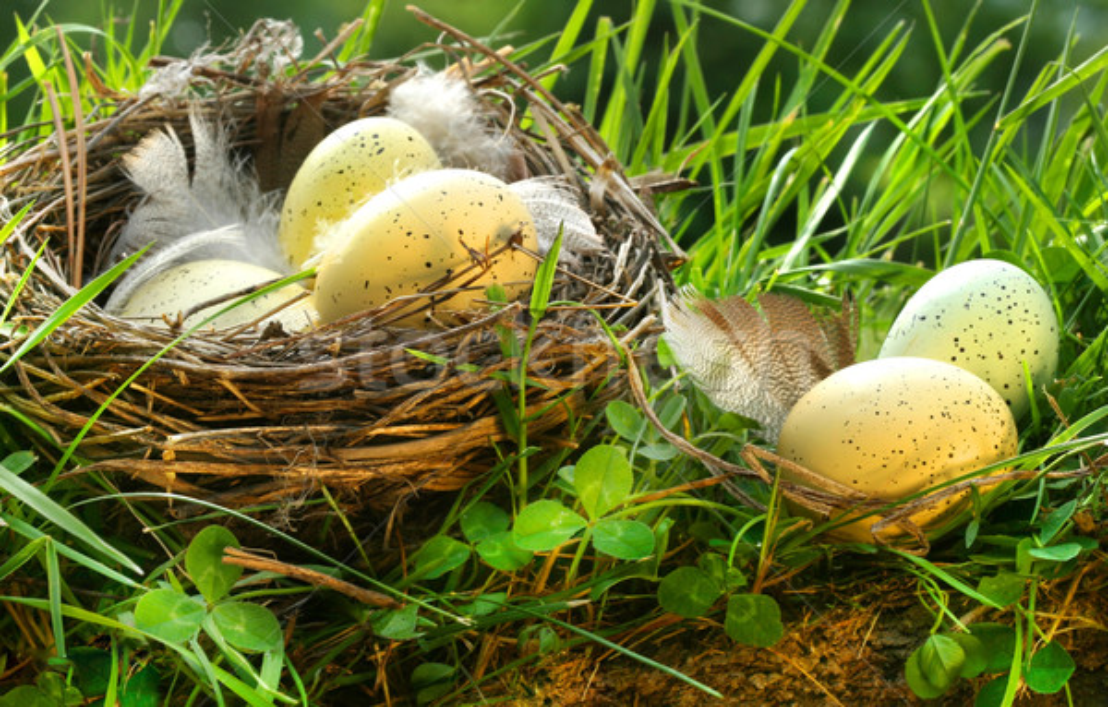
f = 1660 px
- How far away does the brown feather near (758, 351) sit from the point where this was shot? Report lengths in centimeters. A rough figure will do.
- 29cm
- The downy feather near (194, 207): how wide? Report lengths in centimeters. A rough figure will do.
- 3cm
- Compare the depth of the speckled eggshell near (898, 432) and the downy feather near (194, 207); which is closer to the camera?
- The speckled eggshell
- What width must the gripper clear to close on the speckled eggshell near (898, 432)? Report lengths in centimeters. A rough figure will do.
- 3cm
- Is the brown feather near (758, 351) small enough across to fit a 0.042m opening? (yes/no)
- Yes
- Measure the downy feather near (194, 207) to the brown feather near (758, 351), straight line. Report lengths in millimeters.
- 124mm
